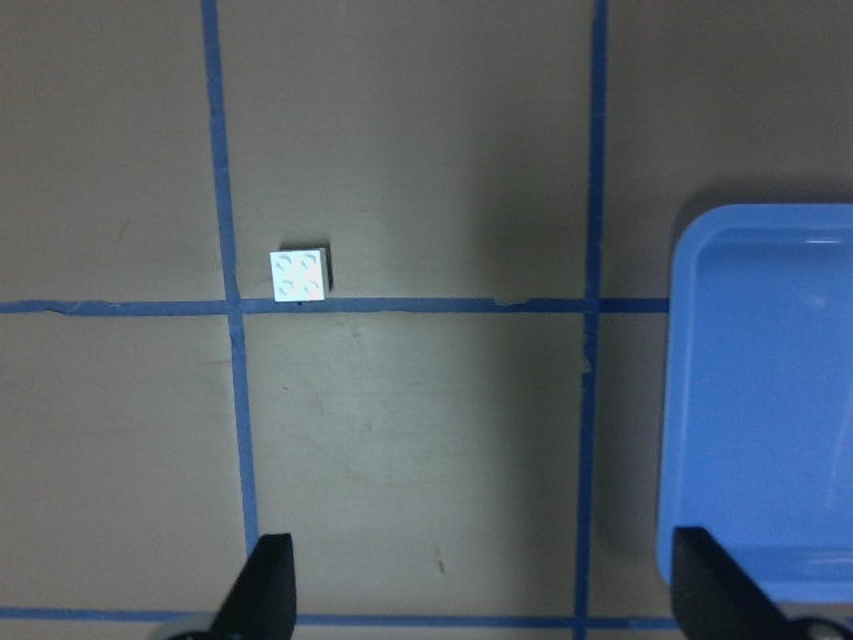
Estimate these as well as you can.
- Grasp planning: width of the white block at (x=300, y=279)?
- 3.5 centimeters.
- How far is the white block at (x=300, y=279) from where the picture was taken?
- 39.5 centimeters.
